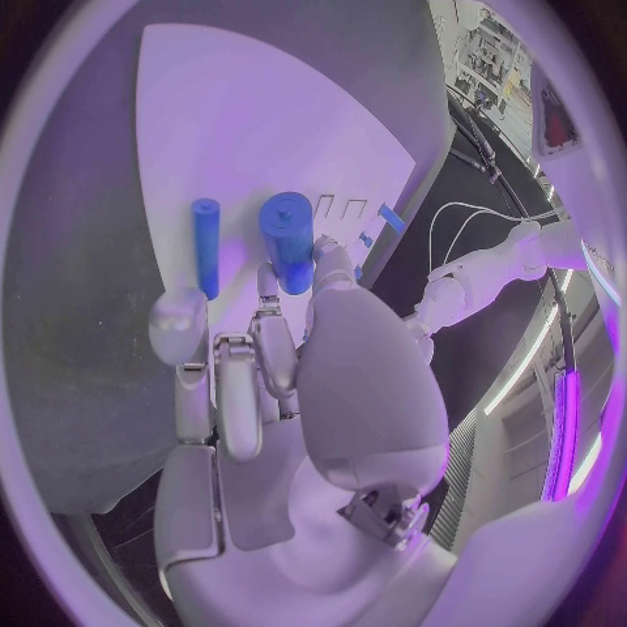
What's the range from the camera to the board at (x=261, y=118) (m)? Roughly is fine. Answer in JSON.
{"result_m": 0.07}

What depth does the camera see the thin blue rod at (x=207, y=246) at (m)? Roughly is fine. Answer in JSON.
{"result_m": 0.08}

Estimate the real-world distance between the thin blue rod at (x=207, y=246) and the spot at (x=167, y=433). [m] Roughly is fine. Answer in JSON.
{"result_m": 0.26}

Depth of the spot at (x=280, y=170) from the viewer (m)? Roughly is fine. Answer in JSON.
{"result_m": 0.10}

